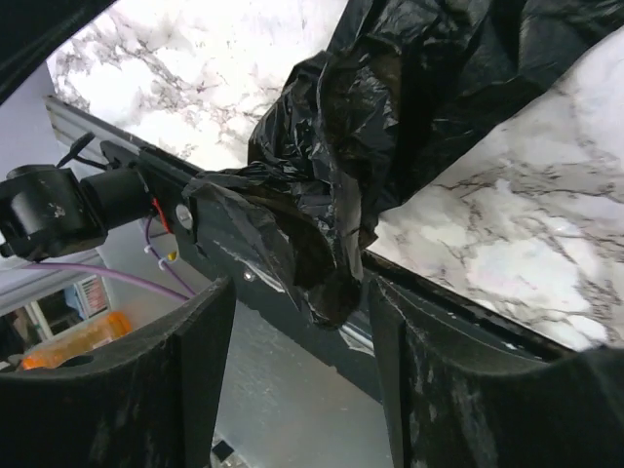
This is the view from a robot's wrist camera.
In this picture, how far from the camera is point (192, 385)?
approx. 10.0 centimetres

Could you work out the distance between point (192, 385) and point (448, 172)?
approx. 16.4 centimetres

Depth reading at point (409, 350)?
approx. 8.5 centimetres

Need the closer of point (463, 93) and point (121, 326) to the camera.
point (463, 93)

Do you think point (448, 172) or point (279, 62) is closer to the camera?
point (448, 172)

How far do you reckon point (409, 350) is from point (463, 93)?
approx. 13.6 centimetres

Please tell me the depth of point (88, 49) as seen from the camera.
approx. 42.2 centimetres

